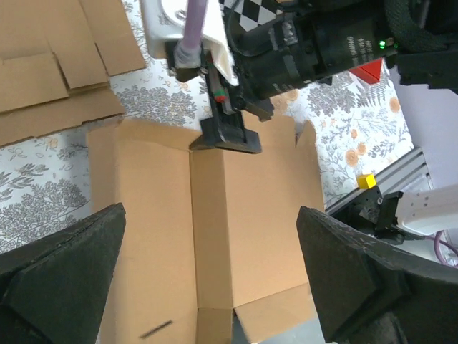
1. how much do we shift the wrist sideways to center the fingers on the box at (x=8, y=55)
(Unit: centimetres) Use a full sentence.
Laterally, the box at (x=8, y=55) lies away from the gripper tips by 26.3cm left.
